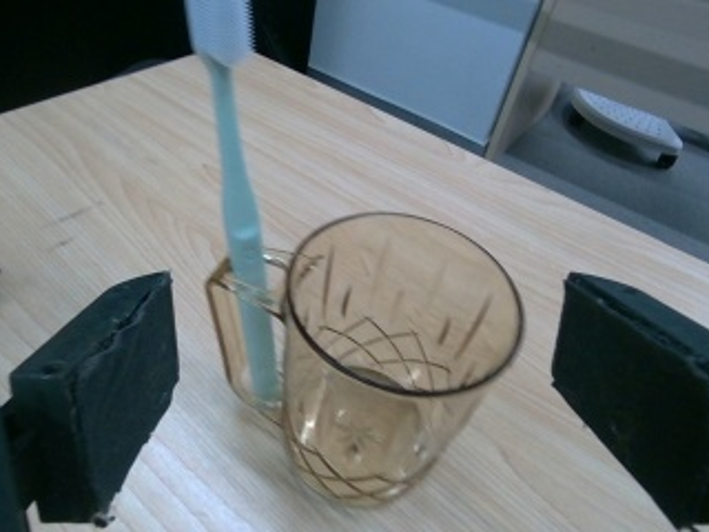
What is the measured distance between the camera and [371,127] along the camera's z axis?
1.436 ft

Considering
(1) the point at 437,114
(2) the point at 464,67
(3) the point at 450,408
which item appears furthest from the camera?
(1) the point at 437,114

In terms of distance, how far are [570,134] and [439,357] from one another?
74.49 inches

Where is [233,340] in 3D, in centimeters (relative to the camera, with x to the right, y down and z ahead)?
(-4.9, 3.0, 19.0)

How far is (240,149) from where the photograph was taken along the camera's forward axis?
0.146 metres

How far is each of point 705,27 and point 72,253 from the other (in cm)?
138.3

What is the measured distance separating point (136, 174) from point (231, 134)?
228mm

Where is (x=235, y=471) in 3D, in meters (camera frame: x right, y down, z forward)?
(-0.051, 0.088, 0.204)

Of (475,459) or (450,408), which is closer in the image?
(450,408)

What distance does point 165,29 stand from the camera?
1.419 metres

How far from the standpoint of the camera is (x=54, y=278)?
0.258 metres

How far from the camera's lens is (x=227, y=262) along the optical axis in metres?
0.174

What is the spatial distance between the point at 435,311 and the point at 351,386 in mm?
83

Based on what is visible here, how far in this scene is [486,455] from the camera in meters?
0.228

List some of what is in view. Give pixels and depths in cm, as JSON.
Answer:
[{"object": "pale blue toothbrush", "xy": [238, 222], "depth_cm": 15.6}, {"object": "cup", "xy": [388, 355], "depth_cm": 23.8}]

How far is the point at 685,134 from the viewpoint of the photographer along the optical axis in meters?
1.978

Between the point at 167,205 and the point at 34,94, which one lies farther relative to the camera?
the point at 34,94

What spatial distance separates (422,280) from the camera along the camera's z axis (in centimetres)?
20.1
